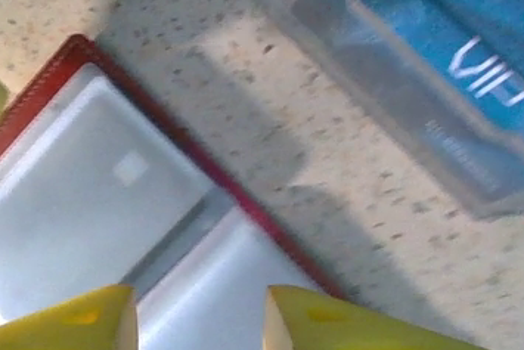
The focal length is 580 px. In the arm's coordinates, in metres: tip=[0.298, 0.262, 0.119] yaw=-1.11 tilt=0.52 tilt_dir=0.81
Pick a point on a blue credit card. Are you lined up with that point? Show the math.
Blue credit card: pixel (511, 53)
Going straight down, the gripper lands at: (257, 213)
Gap right in the picture ≈ 0.068 m
Gap up in the picture ≈ 0.048 m
Picture right, in the arm's axes = (cos(yaw), sin(yaw)) = (cos(-1.11), sin(-1.11)) = (0.445, -0.896)
Picture up, in the arm's axes = (-sin(yaw), cos(yaw)) = (0.896, 0.445)
Move = gap right × picture right + gap up × picture up = 0.068 × (0.445, -0.896) + 0.048 × (0.896, 0.445) = (0.073, -0.040) m
Goal = tip + move = (0.298, 0.262) + (0.073, -0.040) = (0.371, 0.222) m
Length of the move = √(0.073² + (-0.040)²) = 0.083 m
Lined up (within 0.02 m)? 0.083 ≥ 0.02, so no
